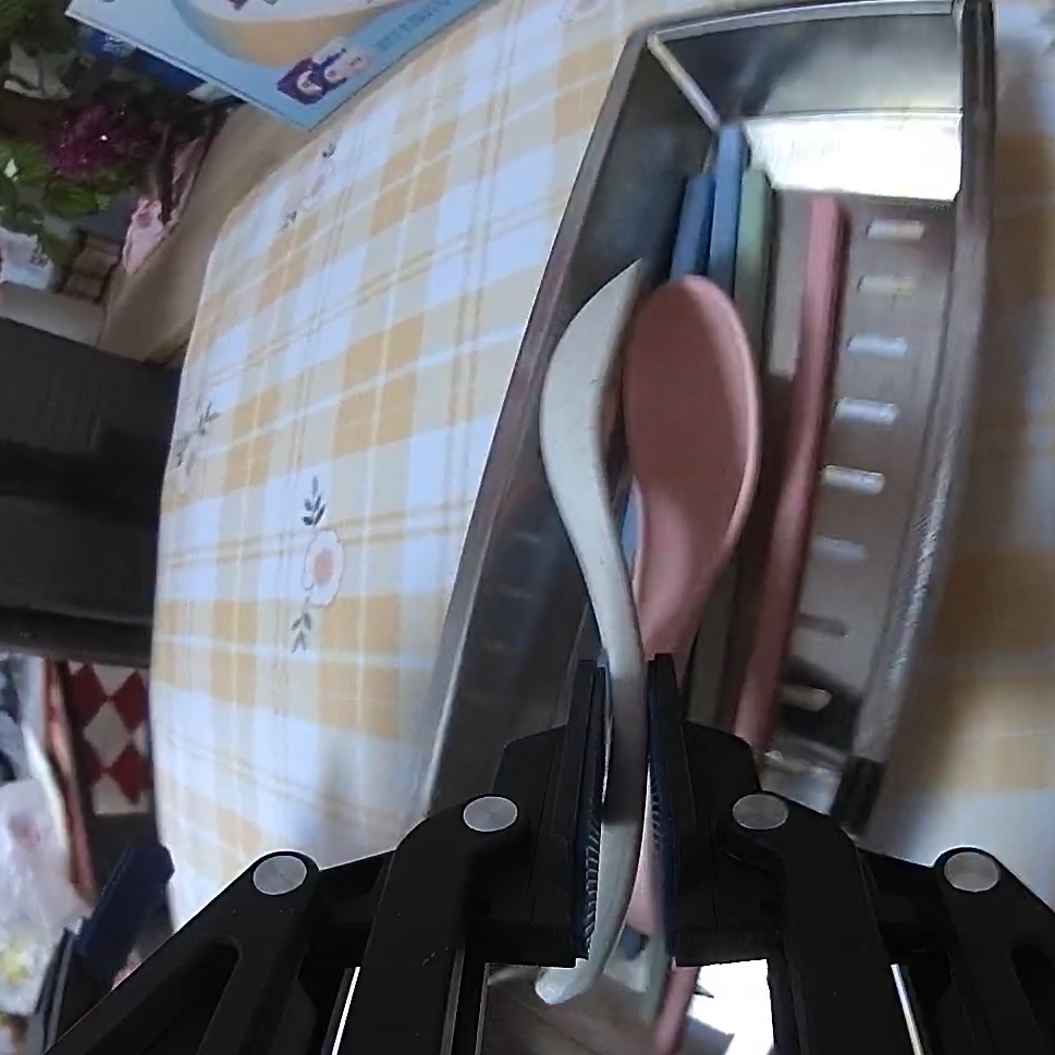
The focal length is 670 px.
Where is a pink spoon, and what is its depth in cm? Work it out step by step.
Position in the image: (689, 378)
Endpoints: (683, 277), (703, 611)
Size in pixels = √((703 - 683)² + (611 - 277)²) = 335 px
Physical size ≈ 7.0 cm
Distance from the camera = focal length × physical size / size in pixels = 670 × 7.0 / 335 = 14.0 cm
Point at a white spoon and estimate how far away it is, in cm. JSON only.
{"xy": [580, 388], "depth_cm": 13.2}
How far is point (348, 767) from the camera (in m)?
0.219
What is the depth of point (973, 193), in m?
0.096
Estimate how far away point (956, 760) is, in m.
0.120
